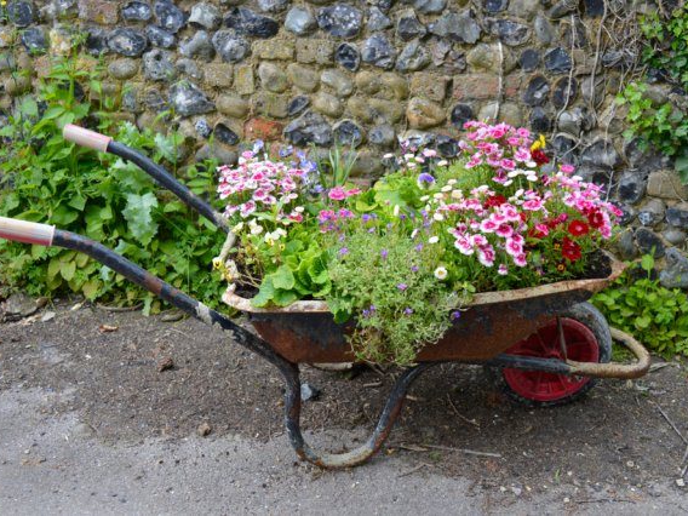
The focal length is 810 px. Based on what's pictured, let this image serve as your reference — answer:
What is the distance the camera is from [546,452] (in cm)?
302

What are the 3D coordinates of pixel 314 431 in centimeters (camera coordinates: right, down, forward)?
(-12, 69, 322)

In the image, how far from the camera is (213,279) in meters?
4.09

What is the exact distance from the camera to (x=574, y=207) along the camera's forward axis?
273 centimetres

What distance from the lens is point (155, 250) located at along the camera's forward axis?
13.5ft

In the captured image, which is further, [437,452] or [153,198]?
[153,198]

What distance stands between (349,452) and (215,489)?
0.50 m

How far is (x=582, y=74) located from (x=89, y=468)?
266 centimetres

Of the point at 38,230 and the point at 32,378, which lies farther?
the point at 32,378

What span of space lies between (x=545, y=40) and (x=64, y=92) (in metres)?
2.40

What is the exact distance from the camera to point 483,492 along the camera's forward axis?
2.83 meters

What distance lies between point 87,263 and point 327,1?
1.82 metres

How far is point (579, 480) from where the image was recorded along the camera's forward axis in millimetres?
2885

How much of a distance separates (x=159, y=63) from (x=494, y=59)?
1.69m

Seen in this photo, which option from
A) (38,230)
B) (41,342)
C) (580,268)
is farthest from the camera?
(41,342)

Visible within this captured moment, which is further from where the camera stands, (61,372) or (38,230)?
(61,372)

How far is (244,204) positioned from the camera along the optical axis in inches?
120

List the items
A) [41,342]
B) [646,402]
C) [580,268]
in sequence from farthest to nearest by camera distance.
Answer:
[41,342] → [646,402] → [580,268]

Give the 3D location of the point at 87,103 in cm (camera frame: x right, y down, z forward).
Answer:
(-134, -81, 422)

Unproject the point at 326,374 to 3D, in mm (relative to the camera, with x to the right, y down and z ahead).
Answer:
(-79, 526, 3626)

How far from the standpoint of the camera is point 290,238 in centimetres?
298

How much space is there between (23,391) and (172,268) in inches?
38.0

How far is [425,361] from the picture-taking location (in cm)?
279
